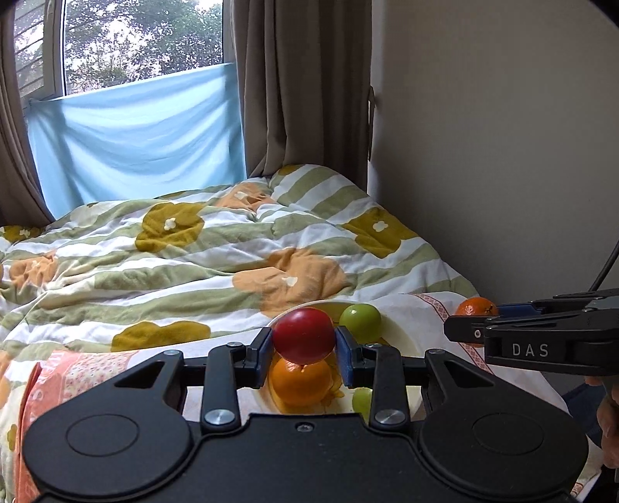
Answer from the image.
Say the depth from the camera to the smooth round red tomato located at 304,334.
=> 14.0 cm
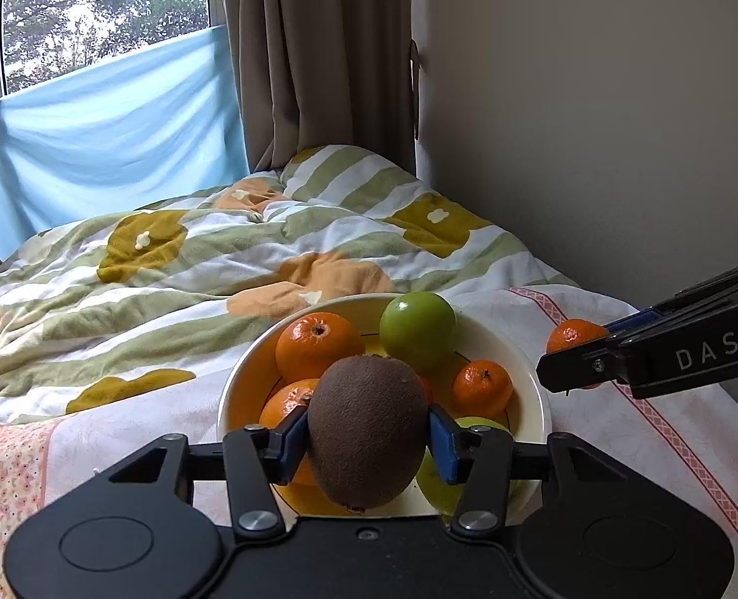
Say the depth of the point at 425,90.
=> 116.0 cm
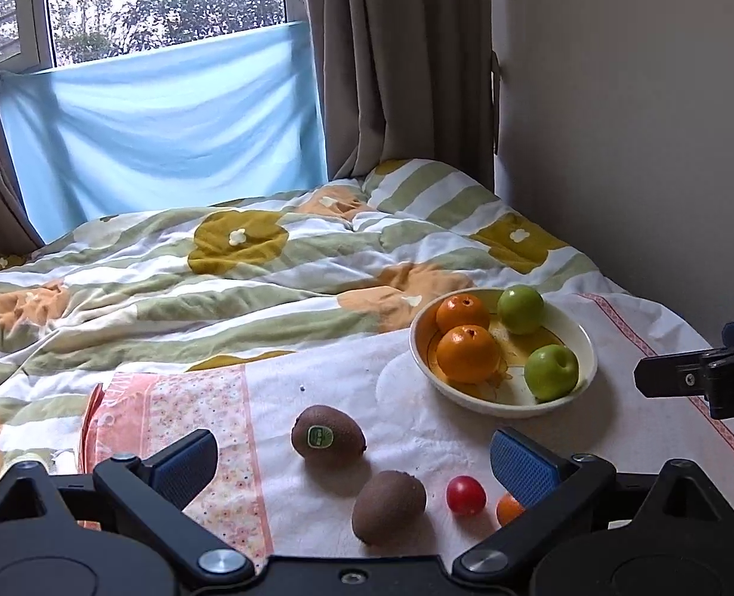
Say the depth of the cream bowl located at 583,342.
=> 44.1 cm
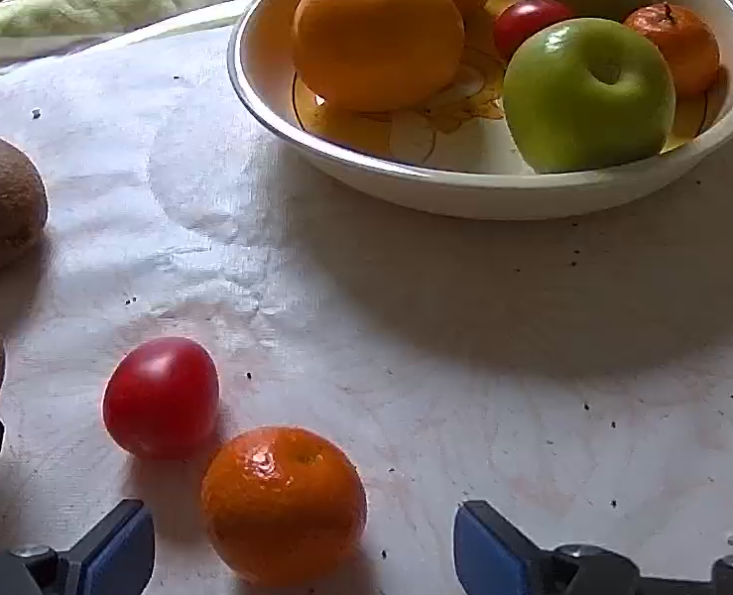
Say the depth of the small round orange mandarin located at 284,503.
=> 15.2 cm
